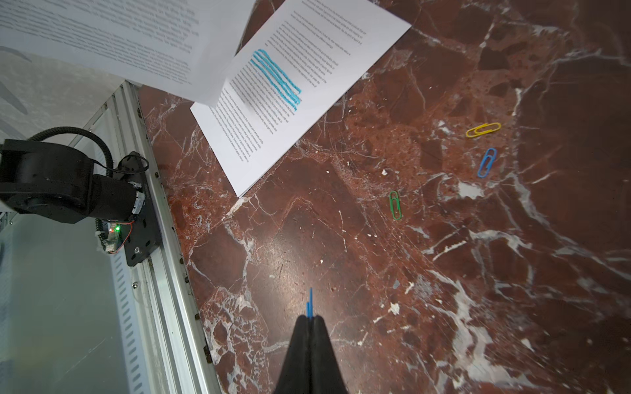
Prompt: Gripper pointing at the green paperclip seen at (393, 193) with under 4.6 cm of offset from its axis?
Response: No

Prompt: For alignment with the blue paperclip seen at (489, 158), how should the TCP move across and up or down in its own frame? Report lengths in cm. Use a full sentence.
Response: The alignment correction needed for the blue paperclip seen at (489, 158) in gripper coordinates is 16.8 cm to the right and 2.7 cm up.

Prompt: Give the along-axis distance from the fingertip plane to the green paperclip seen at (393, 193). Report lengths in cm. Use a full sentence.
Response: The green paperclip seen at (393, 193) lies ahead of the gripper tips, along the gripper axis, by 14.9 cm.

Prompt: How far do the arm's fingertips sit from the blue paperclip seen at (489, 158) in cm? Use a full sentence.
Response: The Euclidean distance from the gripper fingertips to the blue paperclip seen at (489, 158) is 22.1 cm.

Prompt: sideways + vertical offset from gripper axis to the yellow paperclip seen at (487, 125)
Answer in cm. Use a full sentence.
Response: Aligning the claw with the yellow paperclip seen at (487, 125) in the gripper frame takes 17.1 cm to the right and 5.2 cm up.

